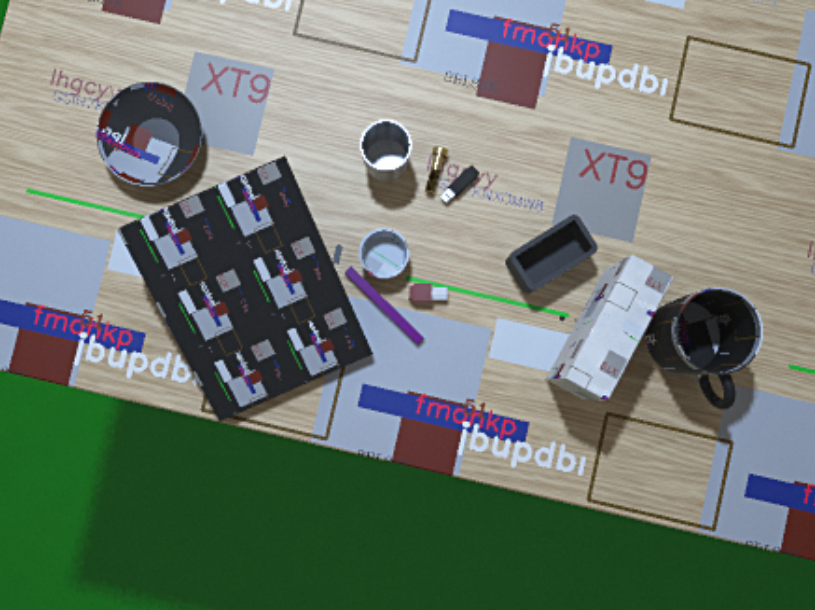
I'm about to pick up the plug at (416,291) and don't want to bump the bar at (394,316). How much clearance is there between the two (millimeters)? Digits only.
17

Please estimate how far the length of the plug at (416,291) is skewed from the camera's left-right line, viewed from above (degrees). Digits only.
0

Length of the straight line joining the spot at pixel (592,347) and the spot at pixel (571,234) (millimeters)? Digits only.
148

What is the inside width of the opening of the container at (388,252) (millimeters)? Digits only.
43

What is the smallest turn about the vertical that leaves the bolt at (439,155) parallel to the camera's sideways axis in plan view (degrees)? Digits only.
75

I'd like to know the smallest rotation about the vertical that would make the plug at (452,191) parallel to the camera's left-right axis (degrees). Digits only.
44

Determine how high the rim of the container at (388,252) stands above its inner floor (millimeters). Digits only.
21

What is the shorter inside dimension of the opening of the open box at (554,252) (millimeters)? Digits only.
32

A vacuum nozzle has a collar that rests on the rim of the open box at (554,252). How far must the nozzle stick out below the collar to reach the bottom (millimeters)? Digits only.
32

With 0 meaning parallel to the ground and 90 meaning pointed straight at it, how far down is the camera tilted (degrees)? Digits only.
84

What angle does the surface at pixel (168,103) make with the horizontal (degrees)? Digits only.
40

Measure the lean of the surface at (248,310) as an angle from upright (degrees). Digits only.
67

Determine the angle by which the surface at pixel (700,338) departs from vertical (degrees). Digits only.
90

